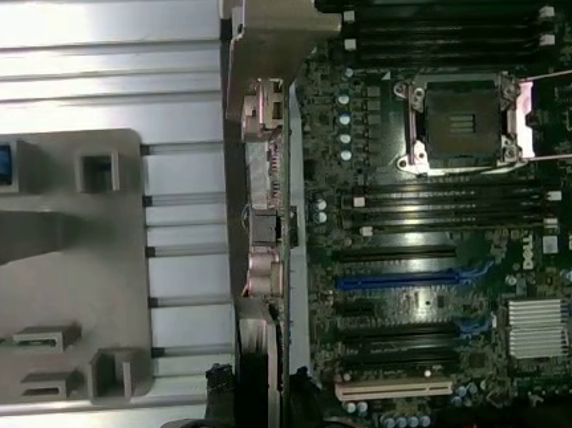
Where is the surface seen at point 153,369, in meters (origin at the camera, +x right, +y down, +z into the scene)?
(-0.105, 0.123, 0.402)

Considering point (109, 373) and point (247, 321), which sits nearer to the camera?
point (247, 321)

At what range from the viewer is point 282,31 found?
0.127 metres

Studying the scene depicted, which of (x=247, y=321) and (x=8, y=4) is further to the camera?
(x=8, y=4)

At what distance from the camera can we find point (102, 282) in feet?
1.288

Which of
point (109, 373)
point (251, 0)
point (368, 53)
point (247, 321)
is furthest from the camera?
point (368, 53)

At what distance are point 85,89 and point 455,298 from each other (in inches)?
12.96

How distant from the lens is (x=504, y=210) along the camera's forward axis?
0.415 metres

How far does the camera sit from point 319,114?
39.8 cm

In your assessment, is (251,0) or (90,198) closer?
(251,0)

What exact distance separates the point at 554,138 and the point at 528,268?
0.334ft

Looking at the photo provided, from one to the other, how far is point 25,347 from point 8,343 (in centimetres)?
1.6

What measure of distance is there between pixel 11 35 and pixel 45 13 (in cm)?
3.2

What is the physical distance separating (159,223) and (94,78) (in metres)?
0.123

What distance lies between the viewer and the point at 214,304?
409 millimetres

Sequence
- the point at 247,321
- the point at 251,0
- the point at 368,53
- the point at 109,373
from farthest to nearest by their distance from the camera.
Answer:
the point at 368,53
the point at 109,373
the point at 247,321
the point at 251,0

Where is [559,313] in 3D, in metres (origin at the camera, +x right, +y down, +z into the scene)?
(0.209, 0.077, 0.418)

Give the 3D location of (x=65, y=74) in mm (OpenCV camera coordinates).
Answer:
(-171, -109, 394)

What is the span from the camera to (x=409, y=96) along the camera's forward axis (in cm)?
40.6

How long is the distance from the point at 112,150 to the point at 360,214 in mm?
183

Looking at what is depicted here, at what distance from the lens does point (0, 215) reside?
259 mm

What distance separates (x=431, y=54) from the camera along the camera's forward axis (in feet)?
1.340

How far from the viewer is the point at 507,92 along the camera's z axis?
41.2cm
